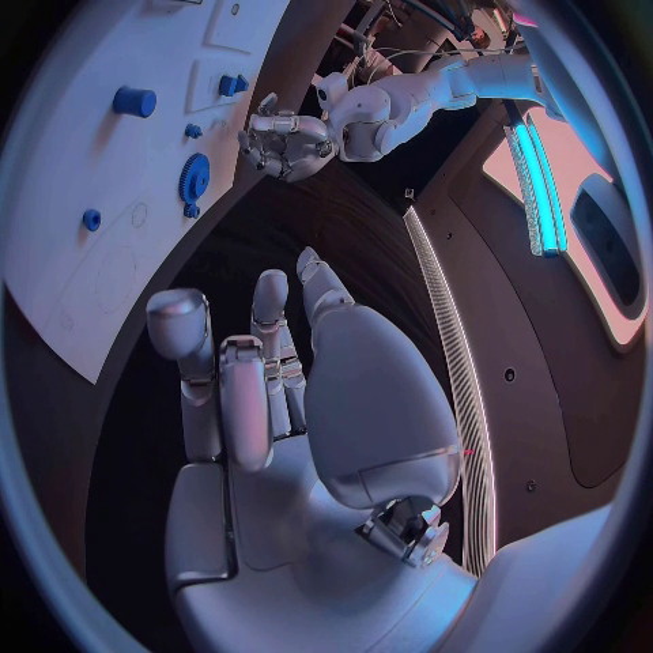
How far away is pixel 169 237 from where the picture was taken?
18.7 centimetres

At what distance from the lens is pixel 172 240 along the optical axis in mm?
195

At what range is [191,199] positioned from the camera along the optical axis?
0.191 metres
